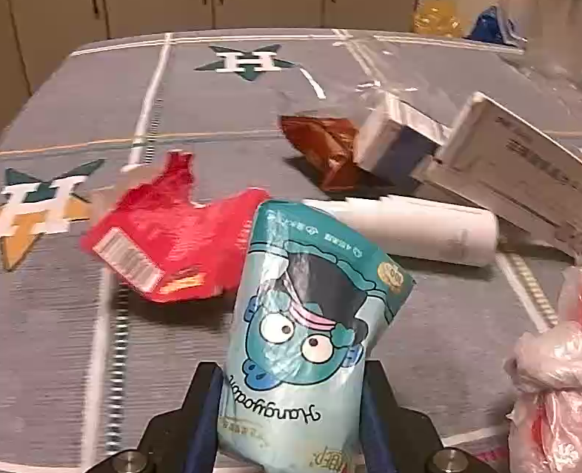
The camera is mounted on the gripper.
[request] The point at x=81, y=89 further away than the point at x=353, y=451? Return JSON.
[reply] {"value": true}
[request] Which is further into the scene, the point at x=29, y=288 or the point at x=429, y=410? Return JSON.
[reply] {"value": "point at x=29, y=288"}
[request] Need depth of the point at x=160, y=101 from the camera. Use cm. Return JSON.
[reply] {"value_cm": 36.5}
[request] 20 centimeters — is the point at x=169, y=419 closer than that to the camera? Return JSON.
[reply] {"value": true}
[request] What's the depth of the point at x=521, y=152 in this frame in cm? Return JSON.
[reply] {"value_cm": 20.1}
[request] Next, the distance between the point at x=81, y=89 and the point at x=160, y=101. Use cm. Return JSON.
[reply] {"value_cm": 9.7}
